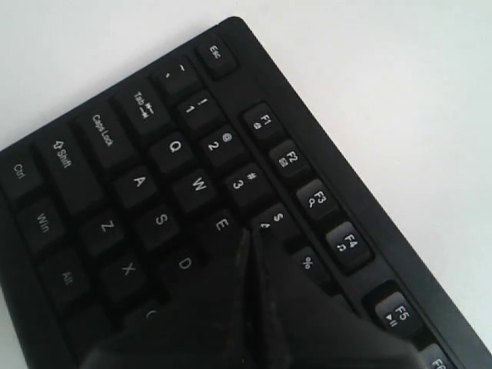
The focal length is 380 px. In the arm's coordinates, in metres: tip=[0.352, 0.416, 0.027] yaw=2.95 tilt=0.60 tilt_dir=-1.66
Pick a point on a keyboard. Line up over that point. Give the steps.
Keyboard: at (125, 194)
Where the gripper would land: (252, 274)
Error right in the image ≈ -0.051 m
Error up in the image ≈ 0.030 m
Image right, in the arm's axes = (cos(yaw), sin(yaw)) = (cos(2.95), sin(2.95)) = (-0.982, 0.190)
Image up, in the arm's axes = (-sin(yaw), cos(yaw)) = (-0.190, -0.982)
Move = error right * image right + error up * image up = -0.051 * (-0.982, 0.190) + 0.030 * (-0.190, -0.982) = (0.044, -0.039) m
New position = tip + move = (0.352, 0.416) + (0.044, -0.039) = (0.396, 0.377) m
Length of the move = sqrt(0.044^2 + (-0.039)^2) = 0.059 m
Lined up before the move (within 0.02 m)? 0.059 >= 0.02, so no
